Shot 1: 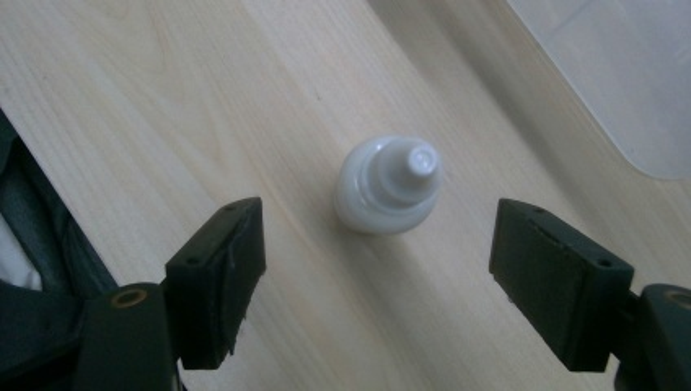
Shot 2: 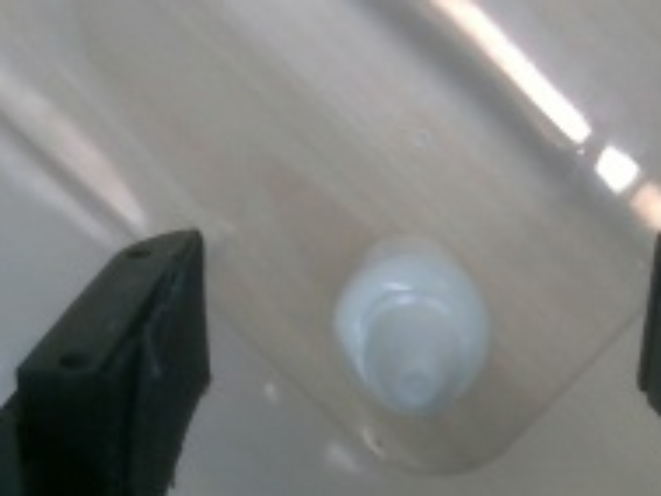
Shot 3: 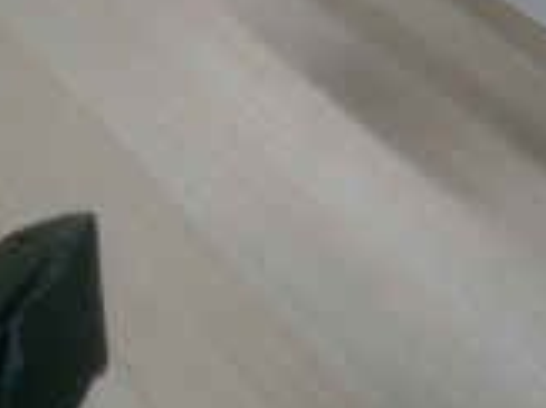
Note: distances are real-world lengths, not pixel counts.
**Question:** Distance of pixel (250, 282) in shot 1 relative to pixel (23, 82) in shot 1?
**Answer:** approx. 5.8 inches

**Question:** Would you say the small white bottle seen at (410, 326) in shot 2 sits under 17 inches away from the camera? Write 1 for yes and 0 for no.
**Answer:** 1

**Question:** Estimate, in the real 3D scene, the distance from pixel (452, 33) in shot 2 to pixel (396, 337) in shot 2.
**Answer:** approx. 3.1 inches

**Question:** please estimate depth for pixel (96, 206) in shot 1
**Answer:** approx. 5.8 inches

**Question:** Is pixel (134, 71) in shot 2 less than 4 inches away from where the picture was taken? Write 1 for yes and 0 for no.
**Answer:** 0

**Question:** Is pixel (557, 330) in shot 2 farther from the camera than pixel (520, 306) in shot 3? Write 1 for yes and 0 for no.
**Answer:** 1

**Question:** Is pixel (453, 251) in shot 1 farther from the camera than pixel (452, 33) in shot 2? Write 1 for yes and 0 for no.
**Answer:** 0

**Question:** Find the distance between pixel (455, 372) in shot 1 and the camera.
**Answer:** approx. 6.0 inches

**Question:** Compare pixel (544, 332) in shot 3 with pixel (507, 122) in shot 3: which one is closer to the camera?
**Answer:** pixel (544, 332) in shot 3

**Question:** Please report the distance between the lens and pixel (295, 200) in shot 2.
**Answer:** approx. 7.8 inches

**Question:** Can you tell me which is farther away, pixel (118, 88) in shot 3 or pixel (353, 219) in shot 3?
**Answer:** pixel (118, 88) in shot 3

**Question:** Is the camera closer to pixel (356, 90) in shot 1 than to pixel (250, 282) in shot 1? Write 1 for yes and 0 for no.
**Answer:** 0

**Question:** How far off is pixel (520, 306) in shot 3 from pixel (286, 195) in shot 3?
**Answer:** approx. 2.4 inches

